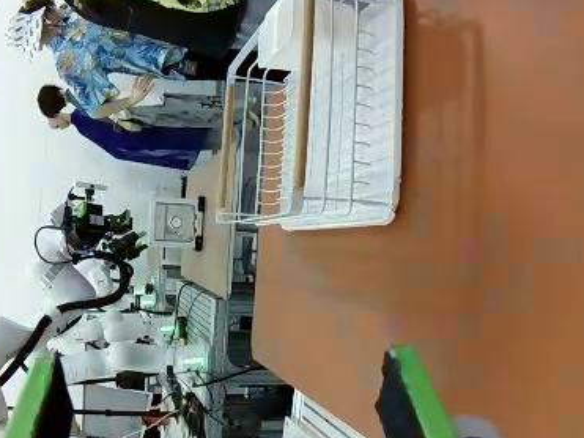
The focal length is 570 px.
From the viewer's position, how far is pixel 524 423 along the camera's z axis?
468 millimetres

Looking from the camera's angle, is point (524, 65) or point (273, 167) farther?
point (273, 167)

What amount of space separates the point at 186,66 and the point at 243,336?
1.23 m

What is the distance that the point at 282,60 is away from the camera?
817 millimetres

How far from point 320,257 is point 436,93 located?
380 millimetres

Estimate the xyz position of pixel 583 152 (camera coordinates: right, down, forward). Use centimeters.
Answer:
(24.7, -5.6, 43.6)

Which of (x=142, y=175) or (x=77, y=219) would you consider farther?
(x=142, y=175)

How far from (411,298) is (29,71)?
15.359 ft

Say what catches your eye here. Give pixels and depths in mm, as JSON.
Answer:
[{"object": "table", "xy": [547, 183], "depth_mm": 476}]

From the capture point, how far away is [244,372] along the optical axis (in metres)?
2.18

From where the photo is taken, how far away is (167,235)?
2603 millimetres

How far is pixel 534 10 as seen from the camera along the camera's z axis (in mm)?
490

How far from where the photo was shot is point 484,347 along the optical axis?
53.8cm

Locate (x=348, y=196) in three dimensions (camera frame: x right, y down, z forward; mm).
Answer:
(85, -34, 849)

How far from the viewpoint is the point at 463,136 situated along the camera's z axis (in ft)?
1.96

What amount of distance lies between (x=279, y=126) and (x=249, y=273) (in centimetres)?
113.9

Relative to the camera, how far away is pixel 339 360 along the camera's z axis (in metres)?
0.84
